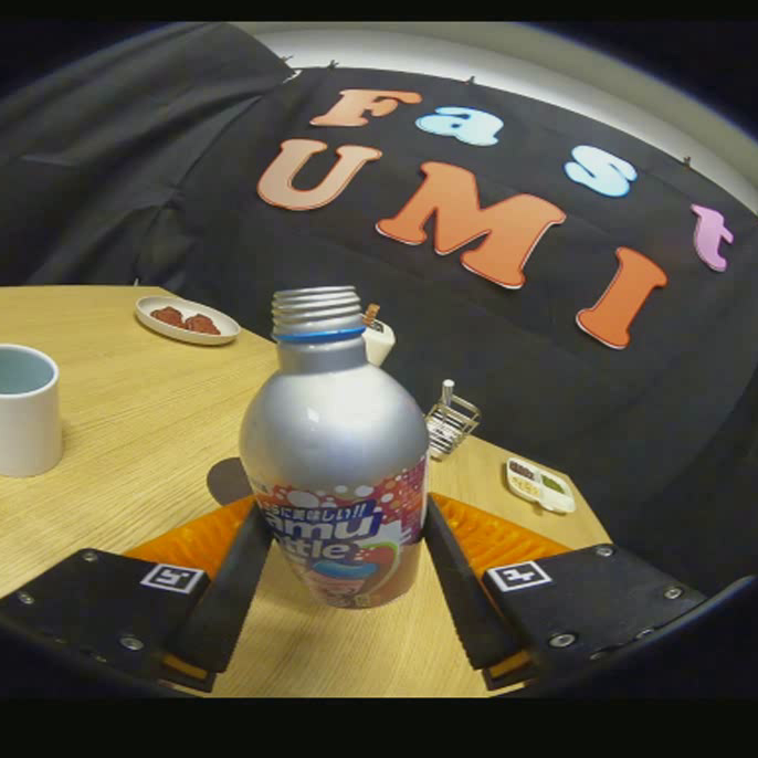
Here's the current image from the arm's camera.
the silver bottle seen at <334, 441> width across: 6.2 cm
